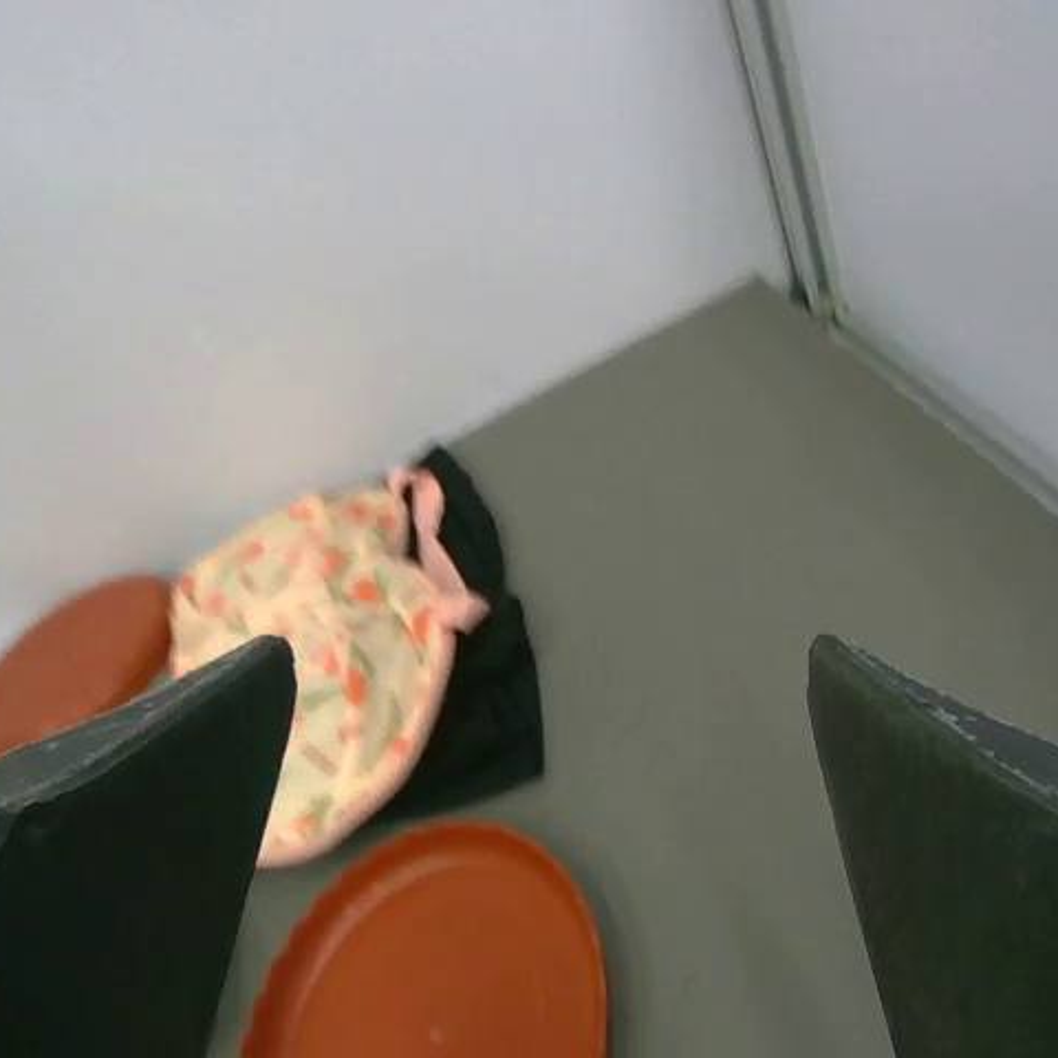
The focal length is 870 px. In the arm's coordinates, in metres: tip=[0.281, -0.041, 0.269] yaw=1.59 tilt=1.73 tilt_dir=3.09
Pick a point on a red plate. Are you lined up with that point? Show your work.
Red plate: at (450, 946)
Where the gripper would land if lowered vertically: below the image
Error right in the image ≈ -0.157 m
Error up in the image ≈ 0.079 m
Image right, in the arm's axes = (cos(yaw), sin(yaw)) = (cos(1.59), sin(1.59)) = (-0.019, 1.000)
Image up, in the arm's axes = (-sin(yaw), cos(yaw)) = (-1.000, -0.019)
Move = error right · image right + error up · image up = -0.157 · (-0.019, 1.000) + 0.079 · (-1.000, -0.019) = (-0.076, -0.159) m
Target = tip + move = (0.281, -0.041) + (-0.076, -0.159) = (0.205, -0.200) m
Distance to move = √((-0.076)² + (-0.159)²) = 0.176 m
Lined up (within 0.02 m)? 0.176 ≥ 0.02, so no
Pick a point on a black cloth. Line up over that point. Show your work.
Black cloth: at (479, 754)
Where the gripper would land if lowered vertically: below the image
Error right in the image ≈ -0.138 m
Error up in the image ≈ 0.165 m
Image right, in the arm's axes = (cos(yaw), sin(yaw)) = (cos(1.59), sin(1.59)) = (-0.019, 1.000)
Image up, in the arm's axes = (-sin(yaw), cos(yaw)) = (-1.000, -0.019)
Move = error right · image right + error up · image up = -0.138 · (-0.019, 1.000) + 0.165 · (-1.000, -0.019) = (-0.162, -0.141) m
Target = tip + move = (0.281, -0.041) + (-0.162, -0.141) = (0.119, -0.182) m
Distance to move = √((-0.162)² + (-0.141)²) = 0.215 m
Lined up to begin with (within 0.02 m)? 0.215 ≥ 0.02, so no
